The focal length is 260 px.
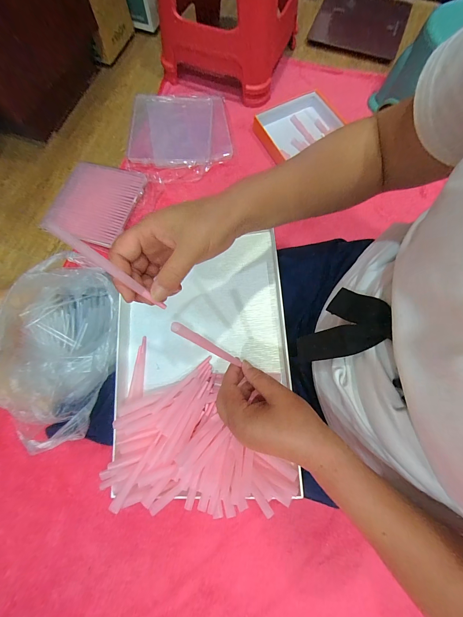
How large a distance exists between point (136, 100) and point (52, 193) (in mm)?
323

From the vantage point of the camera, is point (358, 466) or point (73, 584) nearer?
point (358, 466)

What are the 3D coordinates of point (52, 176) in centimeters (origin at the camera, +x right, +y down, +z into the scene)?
(-46.4, -34.2, 68.5)

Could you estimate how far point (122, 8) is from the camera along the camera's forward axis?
0.728 m

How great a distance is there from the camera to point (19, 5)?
22.99 inches

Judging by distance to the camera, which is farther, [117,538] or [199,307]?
[117,538]

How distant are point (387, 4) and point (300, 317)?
3.749 ft

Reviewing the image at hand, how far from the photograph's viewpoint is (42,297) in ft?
1.456

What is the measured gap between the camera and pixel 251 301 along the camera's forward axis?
41.2 cm

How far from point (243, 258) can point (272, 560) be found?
0.521 m

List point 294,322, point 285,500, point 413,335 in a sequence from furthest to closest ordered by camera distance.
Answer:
point 294,322 > point 285,500 > point 413,335

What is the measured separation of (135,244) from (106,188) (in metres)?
0.509

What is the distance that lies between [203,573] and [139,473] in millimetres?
273

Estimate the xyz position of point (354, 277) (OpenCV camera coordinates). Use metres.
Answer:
(0.155, -0.039, 0.333)

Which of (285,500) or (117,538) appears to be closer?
(285,500)

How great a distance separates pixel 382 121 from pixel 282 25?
729mm

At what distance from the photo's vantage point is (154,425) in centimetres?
35.7

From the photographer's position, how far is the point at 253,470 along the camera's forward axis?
33.4cm

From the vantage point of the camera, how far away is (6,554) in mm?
464

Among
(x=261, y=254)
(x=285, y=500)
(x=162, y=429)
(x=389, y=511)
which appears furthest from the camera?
(x=261, y=254)

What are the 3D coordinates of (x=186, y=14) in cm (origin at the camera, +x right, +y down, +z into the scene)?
(-13.9, -91.4, 82.1)

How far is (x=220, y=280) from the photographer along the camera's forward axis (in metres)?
0.430

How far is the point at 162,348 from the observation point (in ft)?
1.369
